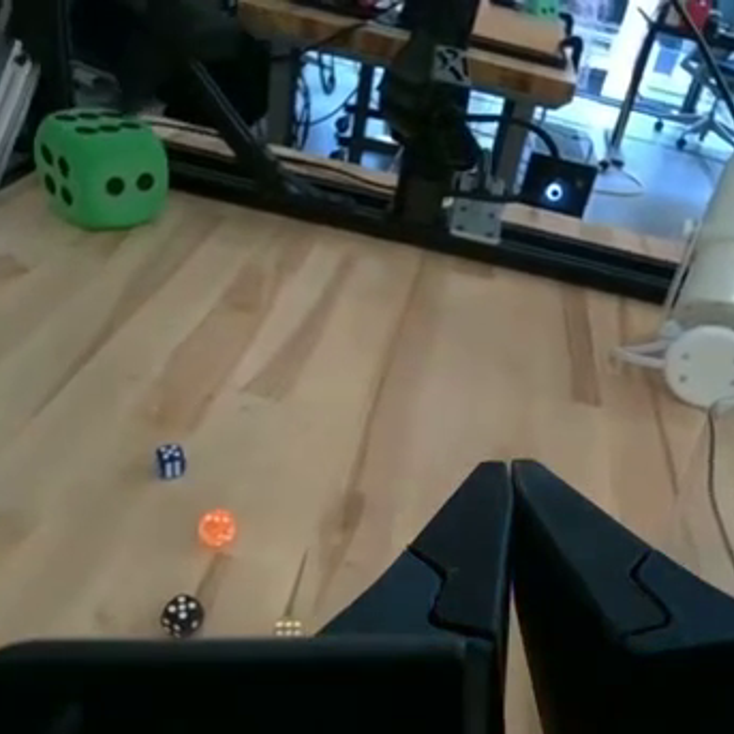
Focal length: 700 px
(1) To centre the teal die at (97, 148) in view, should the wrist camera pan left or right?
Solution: left
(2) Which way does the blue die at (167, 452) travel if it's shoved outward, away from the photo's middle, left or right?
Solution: left
